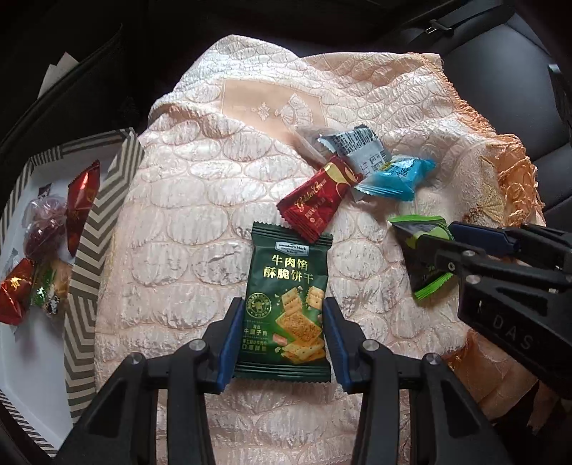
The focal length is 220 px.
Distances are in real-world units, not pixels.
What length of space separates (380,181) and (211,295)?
0.480 ft

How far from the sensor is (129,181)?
0.15 m

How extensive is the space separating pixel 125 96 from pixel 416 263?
66.8 centimetres

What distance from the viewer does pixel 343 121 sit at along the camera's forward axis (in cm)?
25.3

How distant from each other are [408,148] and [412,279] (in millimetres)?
142

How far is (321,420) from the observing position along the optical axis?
10.3 centimetres

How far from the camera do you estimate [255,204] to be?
0.15 m

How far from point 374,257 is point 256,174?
112 millimetres

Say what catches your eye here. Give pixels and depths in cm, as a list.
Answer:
- cloth [199,200]: 14.9 cm
- dark green cracker packet [288,308]: 11.5 cm

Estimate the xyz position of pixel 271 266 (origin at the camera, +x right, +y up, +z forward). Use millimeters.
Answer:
(-6, -12, 124)

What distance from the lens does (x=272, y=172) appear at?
0.565ft

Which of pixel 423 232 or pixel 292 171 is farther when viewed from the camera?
pixel 292 171

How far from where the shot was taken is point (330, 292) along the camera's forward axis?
0.14 metres

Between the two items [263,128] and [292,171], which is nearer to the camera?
[292,171]

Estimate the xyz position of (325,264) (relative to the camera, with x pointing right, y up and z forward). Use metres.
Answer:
(0.026, -0.011, 0.131)

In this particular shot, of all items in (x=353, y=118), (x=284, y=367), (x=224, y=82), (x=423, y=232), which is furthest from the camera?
(x=353, y=118)

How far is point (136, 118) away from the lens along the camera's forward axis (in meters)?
0.45

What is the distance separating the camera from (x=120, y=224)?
0.14m
